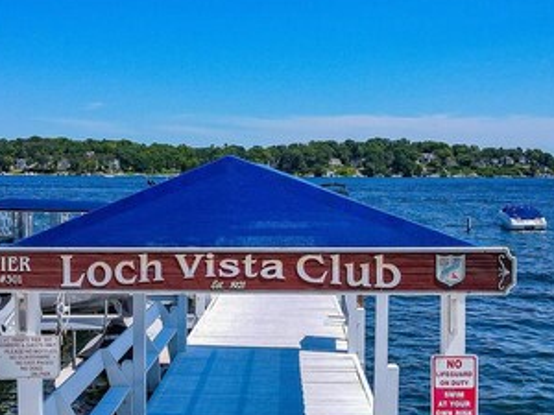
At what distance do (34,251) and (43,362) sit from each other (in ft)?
2.57

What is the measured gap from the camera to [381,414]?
10.9 meters

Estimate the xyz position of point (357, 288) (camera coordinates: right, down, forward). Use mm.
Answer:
(543, 555, 6206)

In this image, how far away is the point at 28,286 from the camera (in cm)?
628

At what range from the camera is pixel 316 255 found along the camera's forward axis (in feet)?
20.4

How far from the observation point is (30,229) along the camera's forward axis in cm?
2526

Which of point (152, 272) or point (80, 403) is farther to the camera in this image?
point (80, 403)

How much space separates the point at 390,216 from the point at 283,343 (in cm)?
943

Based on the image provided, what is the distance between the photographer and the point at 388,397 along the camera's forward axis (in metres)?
10.8

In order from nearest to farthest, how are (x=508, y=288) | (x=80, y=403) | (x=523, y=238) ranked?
(x=508, y=288) < (x=80, y=403) < (x=523, y=238)

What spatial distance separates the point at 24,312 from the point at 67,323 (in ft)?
46.7

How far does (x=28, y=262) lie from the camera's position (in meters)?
6.30

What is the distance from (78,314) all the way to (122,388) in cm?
1088

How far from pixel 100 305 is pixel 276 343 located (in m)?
7.17

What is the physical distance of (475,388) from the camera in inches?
252

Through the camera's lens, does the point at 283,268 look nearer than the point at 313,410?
Yes

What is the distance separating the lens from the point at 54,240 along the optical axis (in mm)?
6487

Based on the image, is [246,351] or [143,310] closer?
[143,310]

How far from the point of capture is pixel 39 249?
6.31 meters

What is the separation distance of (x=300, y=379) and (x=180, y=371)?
180 centimetres

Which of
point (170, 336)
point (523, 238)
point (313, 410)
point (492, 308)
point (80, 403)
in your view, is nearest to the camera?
point (313, 410)

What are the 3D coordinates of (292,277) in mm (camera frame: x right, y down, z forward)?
(104, 481, 6213)

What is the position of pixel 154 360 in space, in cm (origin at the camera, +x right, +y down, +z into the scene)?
(-179, 223, 1314)
